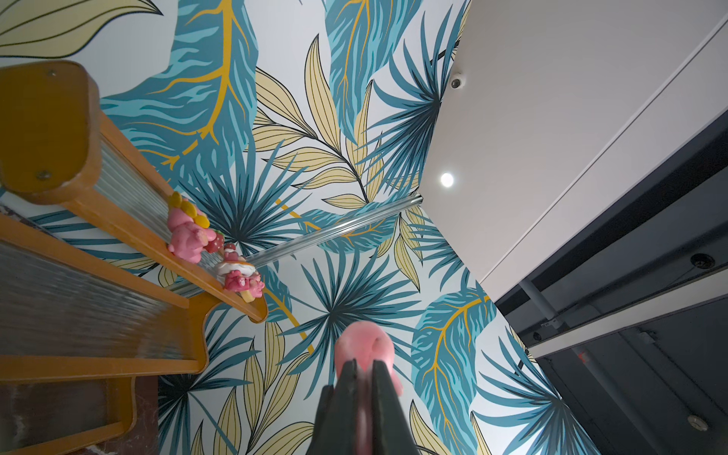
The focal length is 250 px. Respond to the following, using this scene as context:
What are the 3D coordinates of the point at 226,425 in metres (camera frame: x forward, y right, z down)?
(0.627, -0.338, 0.458)

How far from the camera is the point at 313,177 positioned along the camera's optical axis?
734 millimetres

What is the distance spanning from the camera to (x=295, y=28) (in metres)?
0.455

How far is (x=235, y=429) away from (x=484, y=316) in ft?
2.421

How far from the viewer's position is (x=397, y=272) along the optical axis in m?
0.869

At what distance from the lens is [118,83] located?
39.6cm

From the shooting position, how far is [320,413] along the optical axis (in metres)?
0.091

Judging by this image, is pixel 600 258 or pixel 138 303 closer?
pixel 138 303

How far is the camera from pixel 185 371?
476 millimetres

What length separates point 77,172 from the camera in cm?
14.6

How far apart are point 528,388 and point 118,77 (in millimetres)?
1076

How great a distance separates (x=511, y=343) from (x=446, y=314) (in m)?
0.194

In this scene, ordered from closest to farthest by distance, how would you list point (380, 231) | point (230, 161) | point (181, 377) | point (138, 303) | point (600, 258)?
point (138, 303) < point (230, 161) < point (181, 377) < point (380, 231) < point (600, 258)

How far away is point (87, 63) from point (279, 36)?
0.915 ft

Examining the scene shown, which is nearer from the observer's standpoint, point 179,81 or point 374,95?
point 179,81

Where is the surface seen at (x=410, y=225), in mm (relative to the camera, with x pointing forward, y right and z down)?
(981, 181, -3)

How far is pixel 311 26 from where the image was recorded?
1.523 ft

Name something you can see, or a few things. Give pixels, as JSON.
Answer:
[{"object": "plain white ceiling", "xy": [571, 98]}, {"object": "round lamp", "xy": [446, 180]}]
